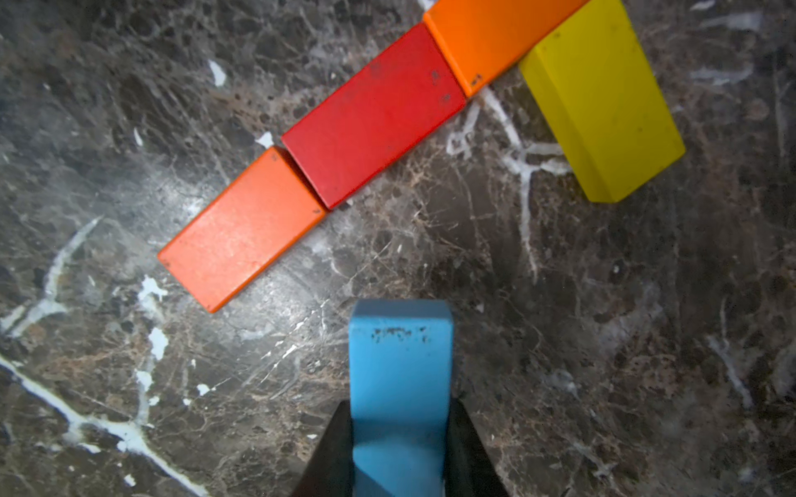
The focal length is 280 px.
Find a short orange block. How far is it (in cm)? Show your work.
Location: (266, 209)
Opposite edges: (182, 284), (301, 178)
Apparent size = sqrt((301 - 182)**2 + (284 - 178)**2) = 159 px
Physical size ~ 6.1 cm
Distance from the camera = focal length * physical size / apparent size = 280 * 6.1 / 159 = 10.7 cm
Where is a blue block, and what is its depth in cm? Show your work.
Location: (399, 332)
Opposite edges: (350, 398), (449, 398)
Apparent size = 449 - 350 = 99 px
Physical size ~ 2.8 cm
Distance from the camera = focal length * physical size / apparent size = 280 * 2.8 / 99 = 7.9 cm
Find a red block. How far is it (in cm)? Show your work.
Location: (404, 94)
Opposite edges: (304, 172), (445, 61)
Apparent size = sqrt((445 - 304)**2 + (172 - 61)**2) = 179 px
Physical size ~ 6.0 cm
Distance from the camera = focal length * physical size / apparent size = 280 * 6.0 / 179 = 9.4 cm
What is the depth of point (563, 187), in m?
0.117
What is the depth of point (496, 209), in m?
0.118
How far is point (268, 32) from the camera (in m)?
0.104
